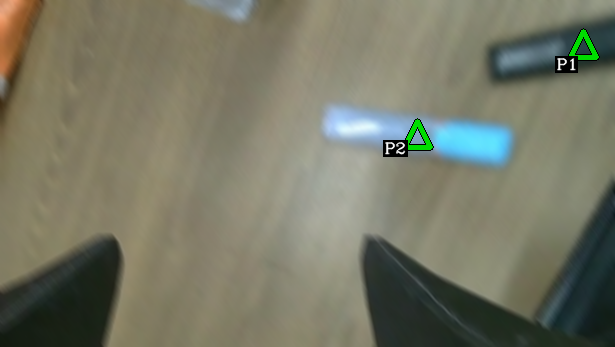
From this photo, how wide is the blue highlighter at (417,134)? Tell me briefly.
Edge to edge, the blue highlighter at (417,134) spans 1.0 in.
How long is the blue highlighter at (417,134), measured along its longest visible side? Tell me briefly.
The physical length of the blue highlighter at (417,134) comes to roughly 4.8 in.
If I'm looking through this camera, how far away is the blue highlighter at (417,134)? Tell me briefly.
The blue highlighter at (417,134) appears at a camera distance of 12.9 in.
